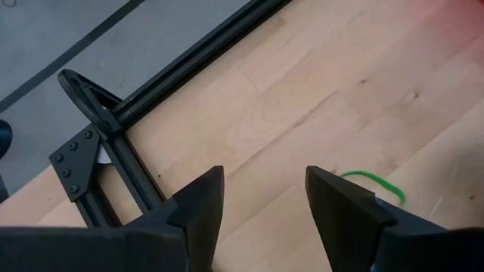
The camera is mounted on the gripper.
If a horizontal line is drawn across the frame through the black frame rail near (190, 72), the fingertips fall below it.
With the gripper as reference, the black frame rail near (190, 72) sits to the left.
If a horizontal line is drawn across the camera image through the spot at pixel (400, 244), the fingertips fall above it.
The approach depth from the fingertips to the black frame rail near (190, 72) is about 18.6 cm.
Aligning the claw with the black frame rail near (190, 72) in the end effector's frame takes 7.1 cm left and 3.2 cm up.
